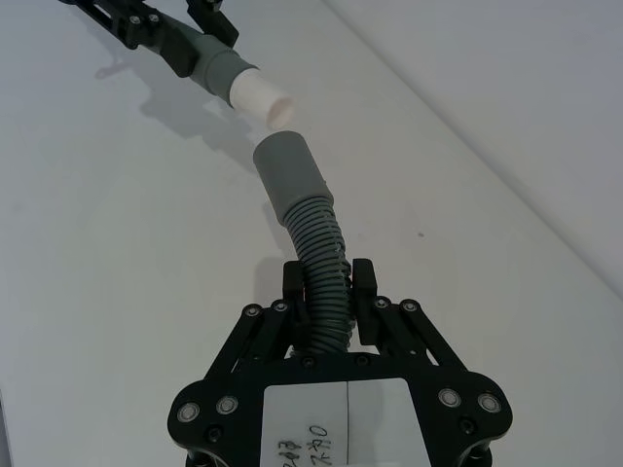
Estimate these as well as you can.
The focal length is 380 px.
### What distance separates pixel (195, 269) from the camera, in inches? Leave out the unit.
11.4

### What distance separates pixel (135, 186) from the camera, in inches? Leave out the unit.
12.6

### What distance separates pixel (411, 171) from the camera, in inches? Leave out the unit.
15.4

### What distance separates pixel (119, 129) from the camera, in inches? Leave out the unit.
13.8

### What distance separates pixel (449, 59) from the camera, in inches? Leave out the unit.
17.3

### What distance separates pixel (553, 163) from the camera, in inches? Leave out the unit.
15.3

